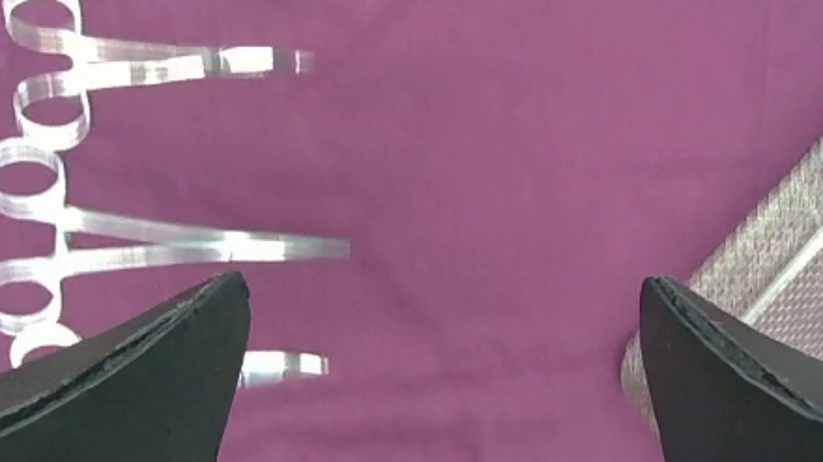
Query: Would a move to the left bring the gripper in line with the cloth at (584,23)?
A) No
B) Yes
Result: A
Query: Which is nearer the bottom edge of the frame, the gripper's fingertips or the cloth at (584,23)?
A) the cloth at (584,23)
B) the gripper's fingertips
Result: B
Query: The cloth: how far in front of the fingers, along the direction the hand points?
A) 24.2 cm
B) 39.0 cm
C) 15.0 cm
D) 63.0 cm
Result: A
